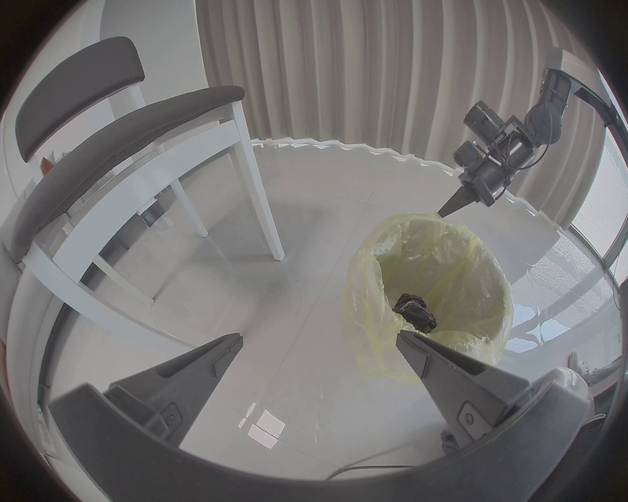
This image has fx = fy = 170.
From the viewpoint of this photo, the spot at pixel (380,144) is 108.0 cm away.
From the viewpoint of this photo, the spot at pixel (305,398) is 29.3 cm away.
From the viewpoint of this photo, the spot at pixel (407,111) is 79.8 cm away.
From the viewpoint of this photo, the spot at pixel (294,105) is 110.6 cm away.
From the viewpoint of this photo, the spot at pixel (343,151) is 114.4 cm away.
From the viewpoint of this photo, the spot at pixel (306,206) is 71.1 cm away.
